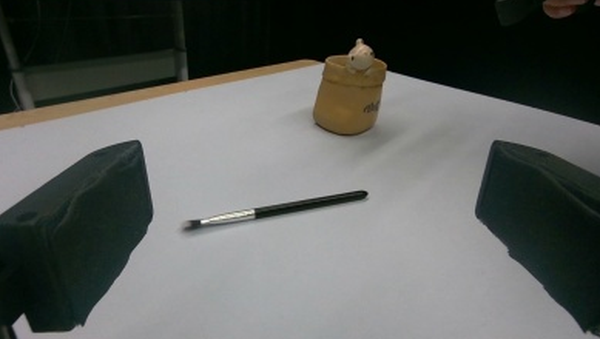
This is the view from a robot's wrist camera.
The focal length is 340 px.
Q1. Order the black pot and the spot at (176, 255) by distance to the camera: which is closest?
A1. not in this picture

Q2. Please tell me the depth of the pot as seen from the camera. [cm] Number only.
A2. 37.9

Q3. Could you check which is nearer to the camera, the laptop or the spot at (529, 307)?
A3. not found

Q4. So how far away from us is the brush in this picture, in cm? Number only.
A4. 26.2

